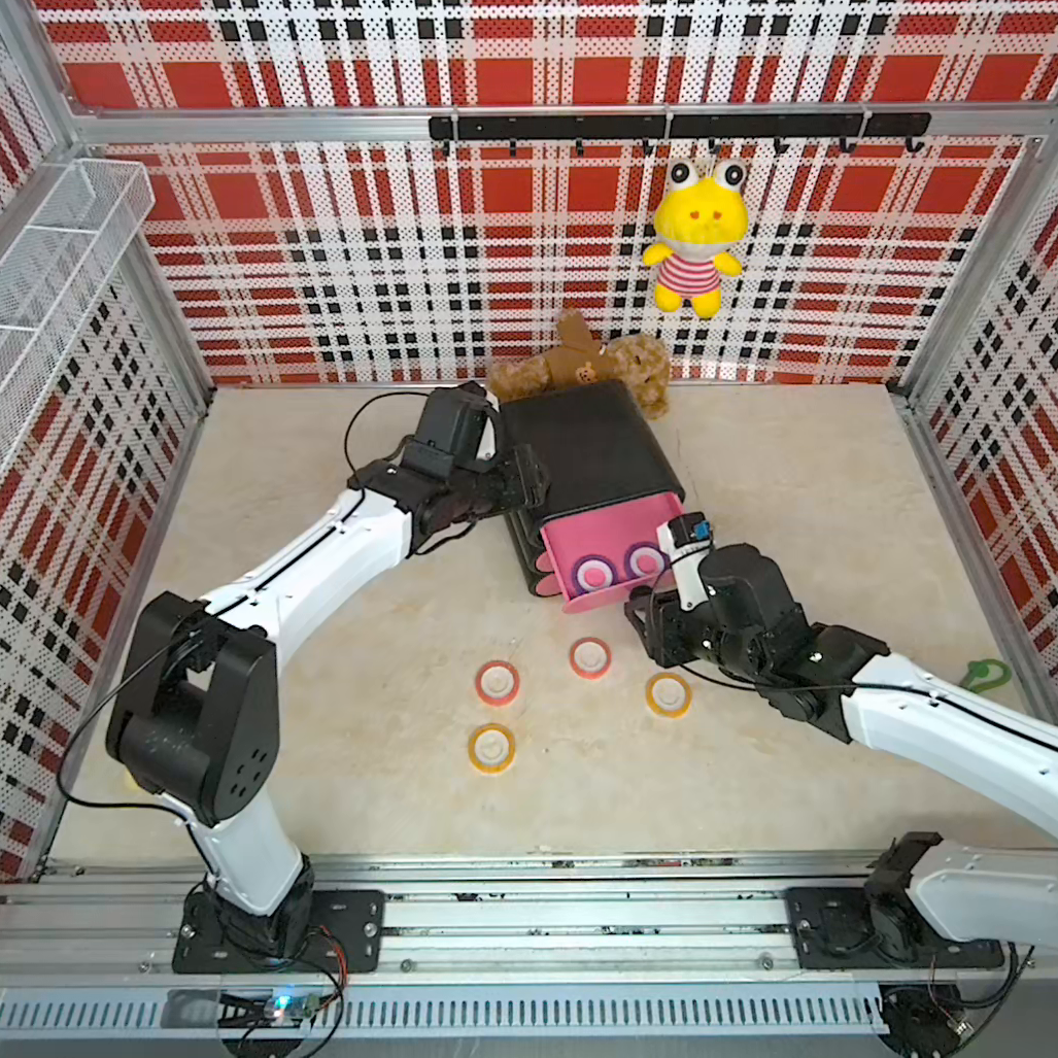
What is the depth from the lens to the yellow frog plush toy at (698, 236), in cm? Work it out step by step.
Opposite edges: (655, 231), (741, 241)
Actual size ≈ 10.8 cm
Size in the image = √((741 − 655)² + (241 − 231)²) = 87 px
Focal length ≈ 750 px
Distance = focal length × actual size ÷ size in the image = 750 × 10.8 ÷ 87 = 93.1 cm
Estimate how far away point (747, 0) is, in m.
0.827
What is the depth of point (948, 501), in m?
1.137
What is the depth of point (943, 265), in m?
1.110
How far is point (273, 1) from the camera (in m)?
0.824
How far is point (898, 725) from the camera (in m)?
0.545
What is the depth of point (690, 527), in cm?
74.4
